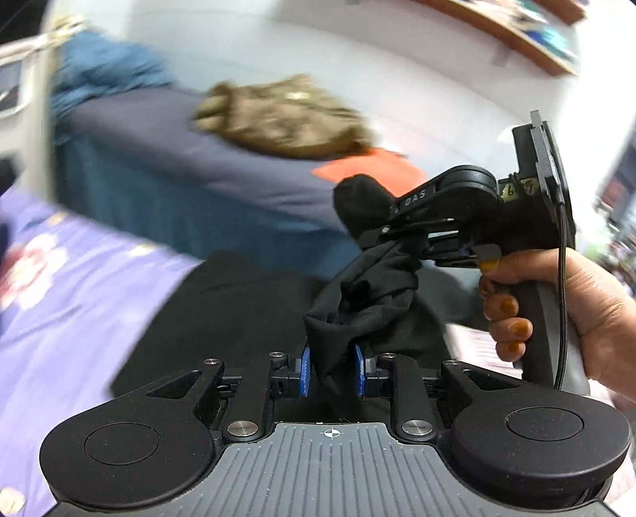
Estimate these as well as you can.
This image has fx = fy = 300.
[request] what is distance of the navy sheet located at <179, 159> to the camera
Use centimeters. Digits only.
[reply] 76.1
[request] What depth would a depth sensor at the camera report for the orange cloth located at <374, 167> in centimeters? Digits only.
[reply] 78.5
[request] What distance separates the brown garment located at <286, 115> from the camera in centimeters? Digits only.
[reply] 87.5
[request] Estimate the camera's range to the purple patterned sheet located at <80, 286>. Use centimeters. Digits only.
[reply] 29.8
